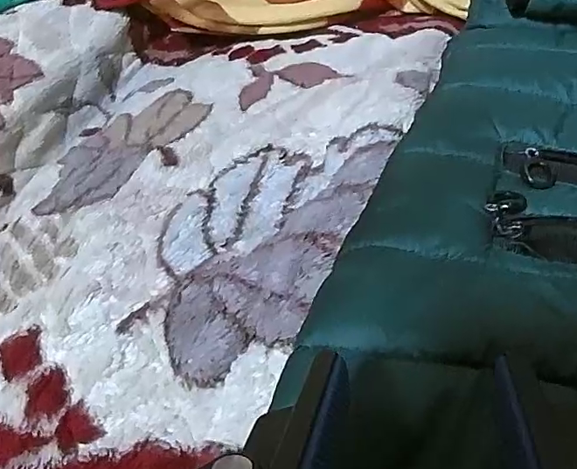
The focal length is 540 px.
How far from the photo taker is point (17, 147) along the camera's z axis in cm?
36.2

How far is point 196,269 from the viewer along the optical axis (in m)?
0.235

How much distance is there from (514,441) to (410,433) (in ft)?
0.163

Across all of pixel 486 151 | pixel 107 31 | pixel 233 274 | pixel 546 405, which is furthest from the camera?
pixel 107 31

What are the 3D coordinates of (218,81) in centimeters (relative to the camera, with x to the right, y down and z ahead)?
(-5.3, -10.7, 37.3)

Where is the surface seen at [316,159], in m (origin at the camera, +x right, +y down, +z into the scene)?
(0.013, -0.035, 0.255)

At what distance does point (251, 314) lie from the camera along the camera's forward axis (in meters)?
0.207

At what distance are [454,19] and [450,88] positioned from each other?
0.159 metres

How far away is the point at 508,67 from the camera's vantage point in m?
0.235

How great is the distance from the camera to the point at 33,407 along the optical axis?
21.6 cm

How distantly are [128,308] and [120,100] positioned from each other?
242mm

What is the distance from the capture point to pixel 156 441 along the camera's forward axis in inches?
7.46

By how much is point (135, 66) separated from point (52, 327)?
278mm

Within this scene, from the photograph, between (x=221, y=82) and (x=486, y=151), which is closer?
(x=486, y=151)

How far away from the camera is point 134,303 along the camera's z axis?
9.27 inches

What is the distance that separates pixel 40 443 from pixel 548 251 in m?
0.216

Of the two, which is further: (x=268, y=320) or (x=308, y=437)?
(x=268, y=320)

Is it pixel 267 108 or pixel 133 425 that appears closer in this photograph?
pixel 133 425

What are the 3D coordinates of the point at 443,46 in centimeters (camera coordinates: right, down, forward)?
(9.3, -11.8, 31.2)

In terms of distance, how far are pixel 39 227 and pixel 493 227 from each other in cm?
25.8

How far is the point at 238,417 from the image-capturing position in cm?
18.2

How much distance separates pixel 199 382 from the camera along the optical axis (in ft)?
0.652

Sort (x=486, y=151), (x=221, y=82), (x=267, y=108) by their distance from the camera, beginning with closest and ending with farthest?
(x=486, y=151) → (x=267, y=108) → (x=221, y=82)
